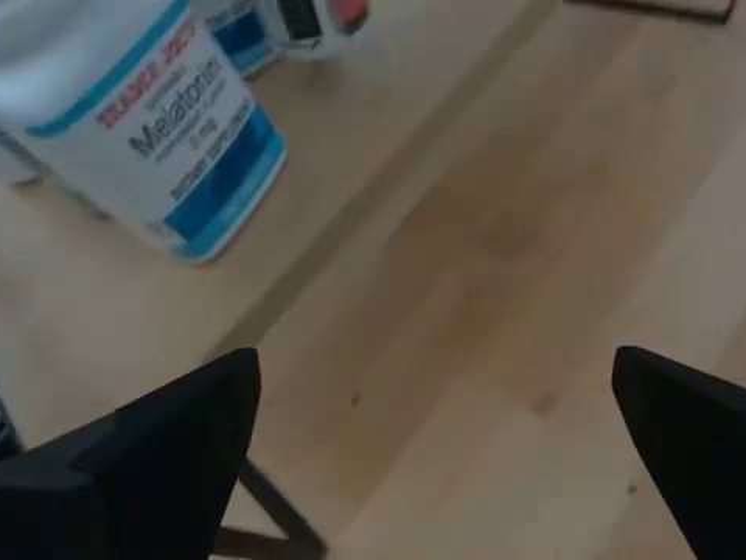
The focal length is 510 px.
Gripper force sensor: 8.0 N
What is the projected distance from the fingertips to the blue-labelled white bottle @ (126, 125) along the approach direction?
0.020 m

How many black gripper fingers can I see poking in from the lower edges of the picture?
There are two black gripper fingers.

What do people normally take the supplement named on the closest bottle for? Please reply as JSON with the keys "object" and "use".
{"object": "melatonin bottle", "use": "helping with sleep"}

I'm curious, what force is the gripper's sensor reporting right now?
8.0 N

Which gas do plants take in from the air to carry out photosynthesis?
Carbon dioxide

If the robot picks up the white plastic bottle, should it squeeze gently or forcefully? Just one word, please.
Gently

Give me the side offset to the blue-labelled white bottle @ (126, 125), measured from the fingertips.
0.069 m left

